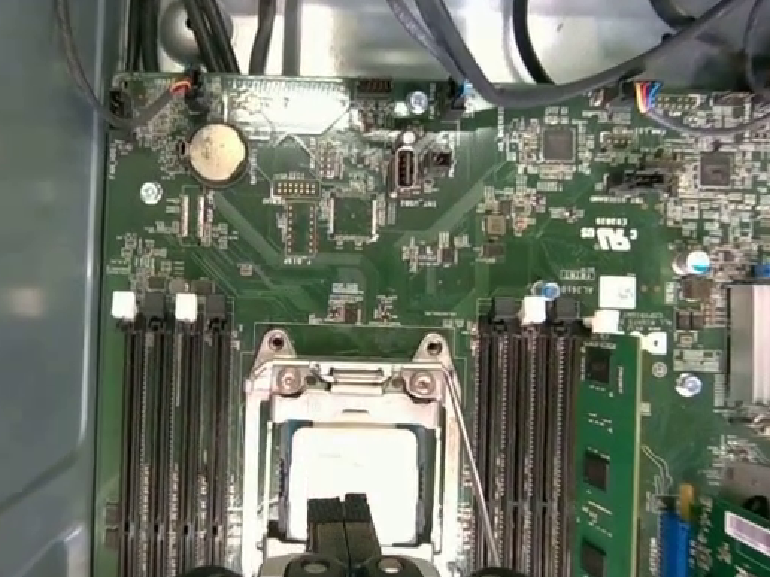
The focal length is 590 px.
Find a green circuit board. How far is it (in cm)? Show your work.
Position in the image: (343, 246)
Edge pixels: (100, 340), (722, 355)
Apparent size = sqrt((722 - 100)^2 + (355 - 340)^2) = 622 px
Real size: about 22.3 cm
Distance = focal length * real size / apparent size = 590 * 22.3 / 622 = 21.2 cm
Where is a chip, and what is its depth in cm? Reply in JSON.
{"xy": [555, 136], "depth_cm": 21.3}
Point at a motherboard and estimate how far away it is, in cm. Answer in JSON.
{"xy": [366, 276], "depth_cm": 21.1}
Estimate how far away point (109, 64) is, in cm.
21.3
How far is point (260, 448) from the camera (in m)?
0.207
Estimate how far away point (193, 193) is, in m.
0.212
